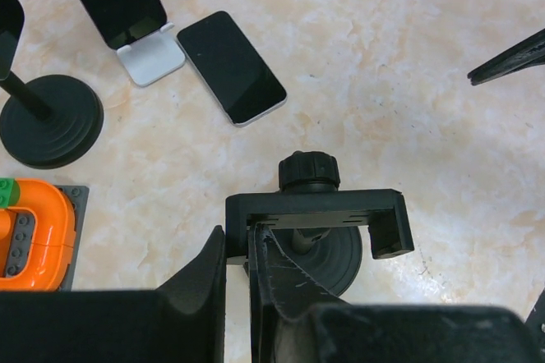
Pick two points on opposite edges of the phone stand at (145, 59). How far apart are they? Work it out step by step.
Physical size ~ 6.6 cm
Endpoints: (127, 70), (177, 43)
Apparent size = sqrt((177 - 127)**2 + (70 - 43)**2) = 57 px
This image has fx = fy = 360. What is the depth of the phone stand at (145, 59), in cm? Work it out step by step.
Distance from the camera = focal length * physical size / apparent size = 360 * 6.6 / 57 = 41.7 cm
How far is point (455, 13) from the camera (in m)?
0.43
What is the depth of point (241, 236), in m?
0.14
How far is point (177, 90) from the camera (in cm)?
40.8
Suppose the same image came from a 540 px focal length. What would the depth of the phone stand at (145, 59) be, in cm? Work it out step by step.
Distance from the camera = focal length * physical size / apparent size = 540 * 6.6 / 57 = 62.5 cm
